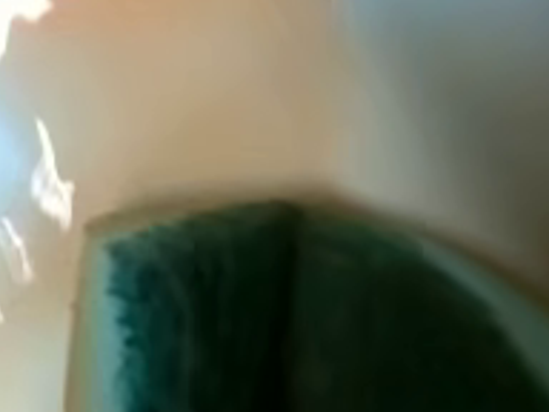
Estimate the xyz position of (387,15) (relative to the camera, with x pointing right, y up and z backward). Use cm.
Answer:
(1.1, 1.9, -9.5)

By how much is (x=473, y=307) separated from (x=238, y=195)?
0.029 meters

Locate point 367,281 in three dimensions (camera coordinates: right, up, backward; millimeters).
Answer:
(10, -8, -97)

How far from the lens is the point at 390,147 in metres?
0.098

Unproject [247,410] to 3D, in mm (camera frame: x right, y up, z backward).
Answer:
(-3, -20, -88)

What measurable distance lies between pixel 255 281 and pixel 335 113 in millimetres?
19

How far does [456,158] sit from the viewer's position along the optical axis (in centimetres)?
9.9

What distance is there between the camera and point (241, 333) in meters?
0.090

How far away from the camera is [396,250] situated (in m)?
0.099

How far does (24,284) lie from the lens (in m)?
0.096

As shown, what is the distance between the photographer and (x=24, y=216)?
94 millimetres

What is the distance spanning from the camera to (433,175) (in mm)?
99

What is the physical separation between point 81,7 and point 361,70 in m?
0.028

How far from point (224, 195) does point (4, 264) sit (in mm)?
24

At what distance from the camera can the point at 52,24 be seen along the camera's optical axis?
9.1 centimetres

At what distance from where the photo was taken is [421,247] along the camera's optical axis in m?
0.100
